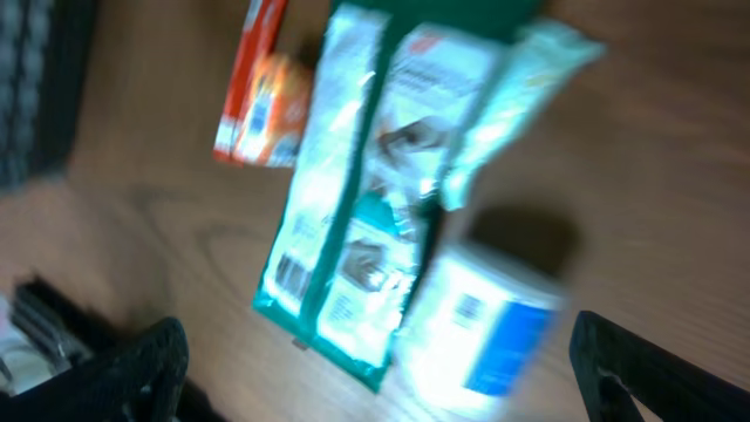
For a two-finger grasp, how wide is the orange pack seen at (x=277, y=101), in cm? around 4.4 cm
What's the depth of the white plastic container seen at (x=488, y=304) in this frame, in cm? around 20.1 cm
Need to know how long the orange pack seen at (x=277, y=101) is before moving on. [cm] around 7.9 cm
